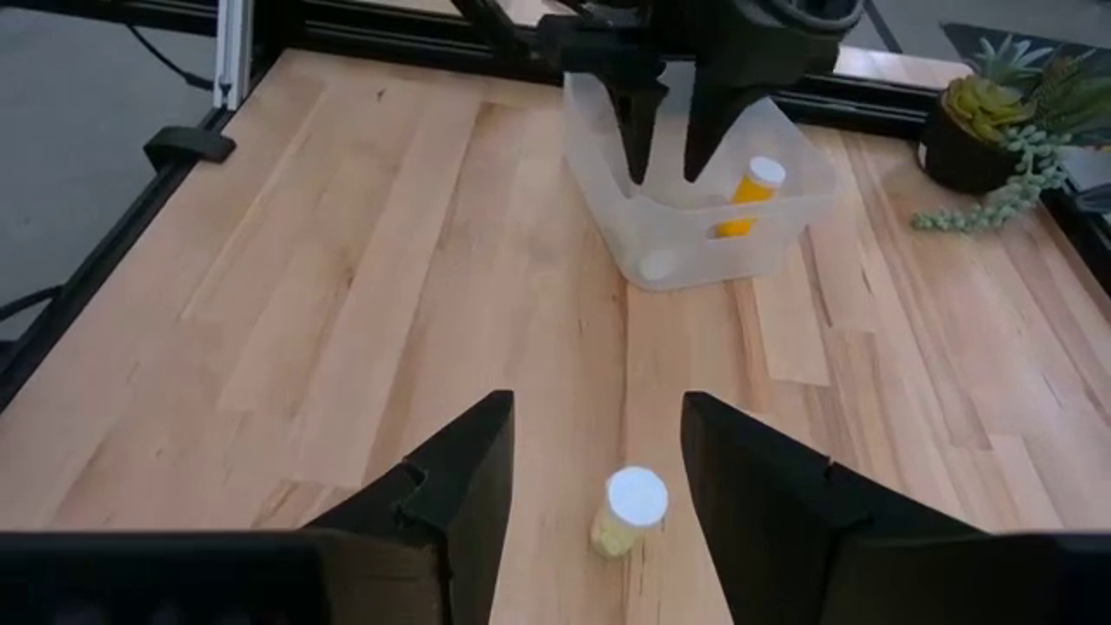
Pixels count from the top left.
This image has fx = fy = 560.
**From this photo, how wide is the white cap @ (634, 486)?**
0.025 metres

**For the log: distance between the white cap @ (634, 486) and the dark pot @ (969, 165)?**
0.447 metres

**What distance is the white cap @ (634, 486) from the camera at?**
0.243 metres

